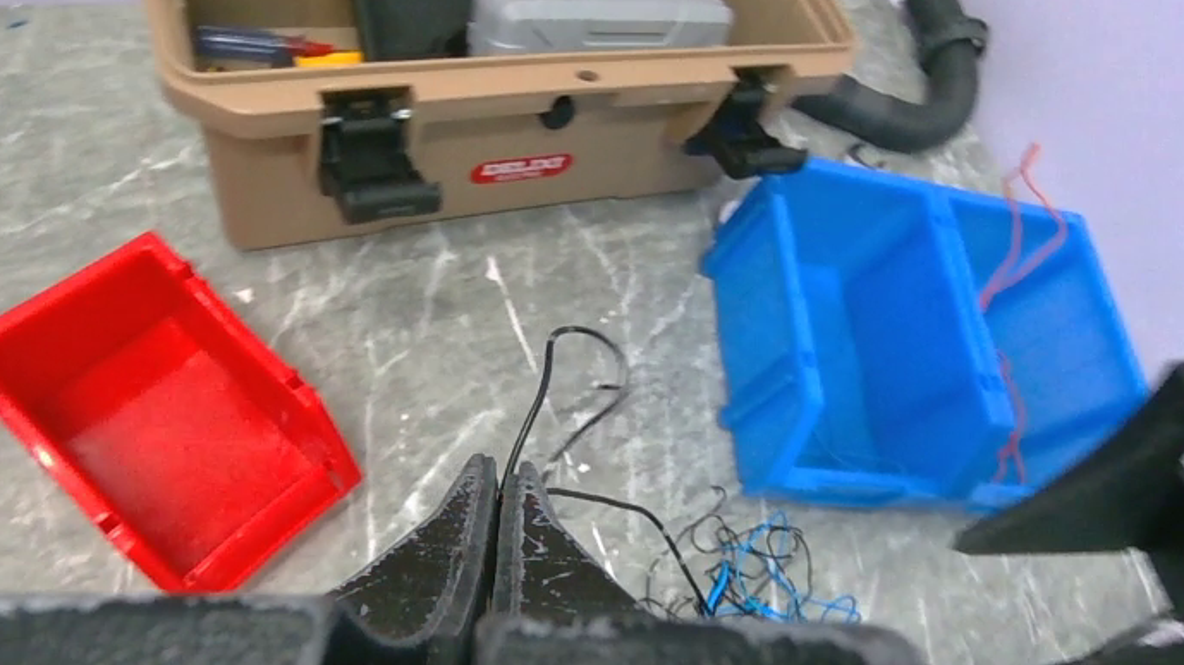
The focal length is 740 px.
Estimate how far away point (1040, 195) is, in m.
0.80
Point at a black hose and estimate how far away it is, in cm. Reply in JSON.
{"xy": [901, 126], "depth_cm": 72.5}
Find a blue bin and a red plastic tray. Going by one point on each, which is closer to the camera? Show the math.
Blue bin: at (851, 263), depth ≈ 63.9 cm
Red plastic tray: at (167, 418), depth ≈ 45.1 cm
Comparison: 45.1 < 63.9
Closer to the camera: red plastic tray
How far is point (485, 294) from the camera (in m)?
0.55
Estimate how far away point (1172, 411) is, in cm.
29.1
